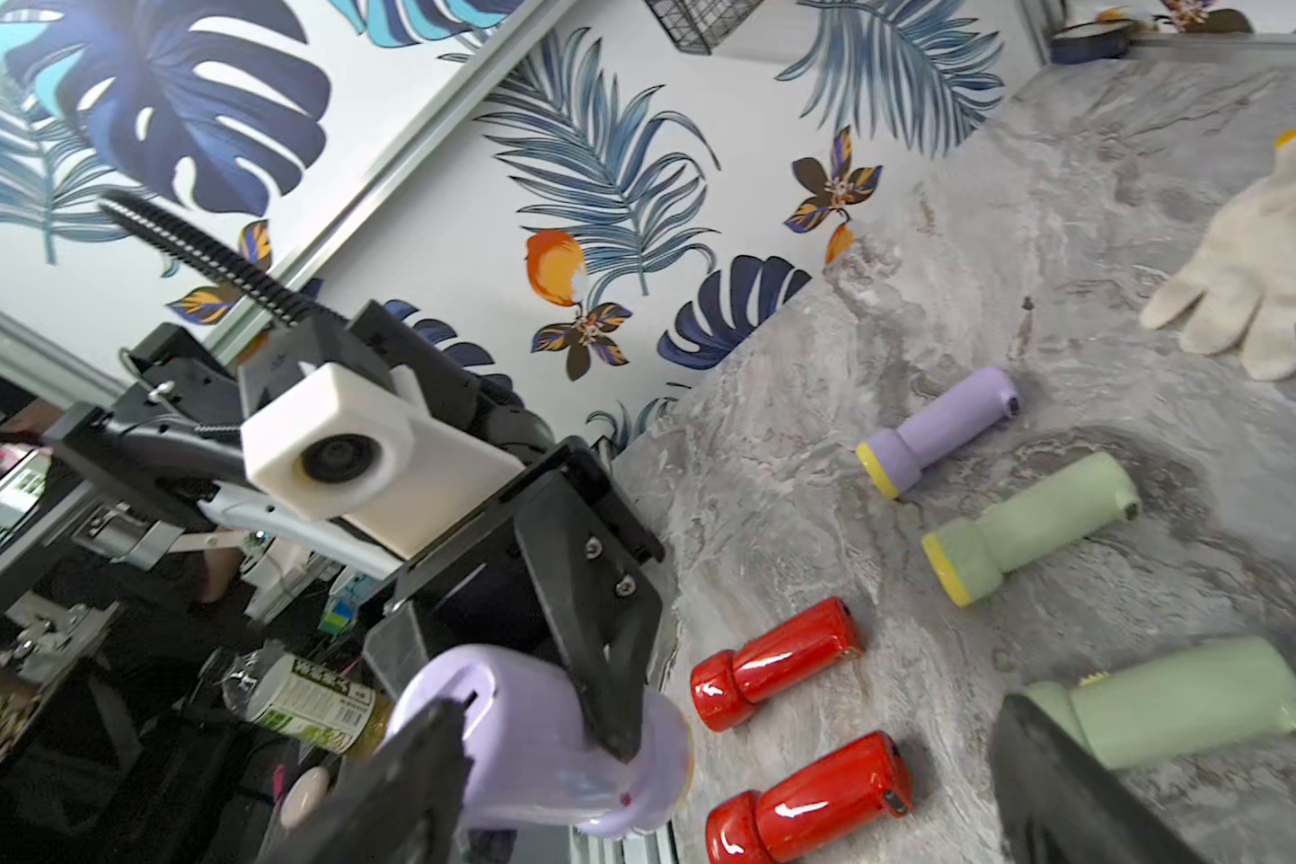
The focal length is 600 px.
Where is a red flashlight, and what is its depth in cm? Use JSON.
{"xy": [856, 788], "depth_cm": 33.2}
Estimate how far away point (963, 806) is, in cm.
32.4
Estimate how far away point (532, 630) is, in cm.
21.7
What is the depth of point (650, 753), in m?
0.18
